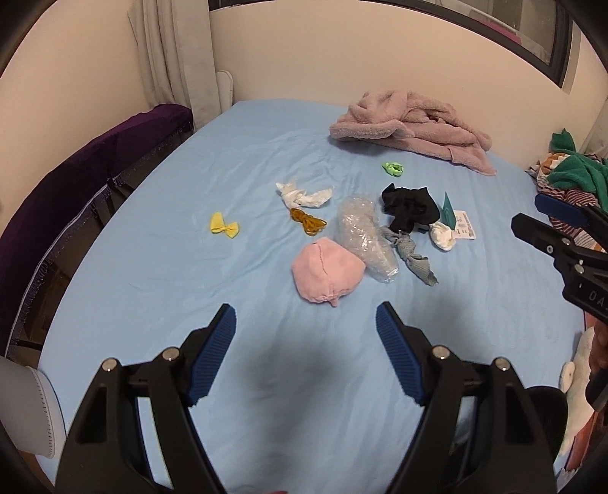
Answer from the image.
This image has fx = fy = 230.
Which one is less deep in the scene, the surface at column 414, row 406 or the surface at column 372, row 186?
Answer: surface at column 414, row 406
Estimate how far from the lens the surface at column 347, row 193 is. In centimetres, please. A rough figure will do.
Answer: 50
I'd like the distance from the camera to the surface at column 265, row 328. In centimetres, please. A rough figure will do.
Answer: 34
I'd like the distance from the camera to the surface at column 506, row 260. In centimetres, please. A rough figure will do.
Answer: 40
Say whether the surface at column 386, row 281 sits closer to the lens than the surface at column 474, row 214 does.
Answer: yes
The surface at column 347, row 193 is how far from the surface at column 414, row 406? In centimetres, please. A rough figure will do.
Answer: 44
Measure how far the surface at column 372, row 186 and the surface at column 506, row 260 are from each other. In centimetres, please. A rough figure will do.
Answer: 38
